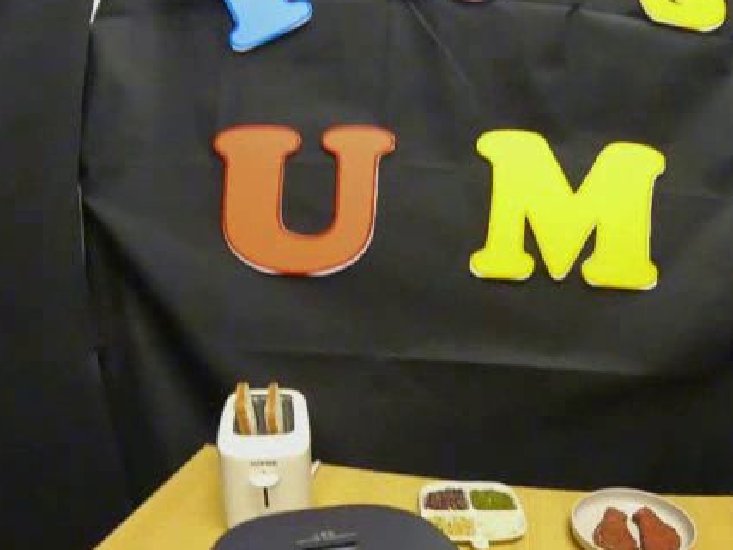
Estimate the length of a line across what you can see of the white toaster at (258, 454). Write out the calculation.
Real span ≈ 11.0 cm
Edge pixels: (221, 457), (312, 450)
Apparent span = √((312 - 221)² + (457 - 450)²) = 91 px
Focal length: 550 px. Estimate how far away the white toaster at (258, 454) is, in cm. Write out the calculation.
Depth = focal length × real span / apparent span = 550 × 11.0 / 91 = 66.5 cm
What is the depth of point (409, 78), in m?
0.823
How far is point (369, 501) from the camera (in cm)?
77.4
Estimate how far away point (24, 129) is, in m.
0.709
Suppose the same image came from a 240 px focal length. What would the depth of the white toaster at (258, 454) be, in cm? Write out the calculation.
Depth = focal length × real span / apparent span = 240 × 11.0 / 91 = 29.0 cm
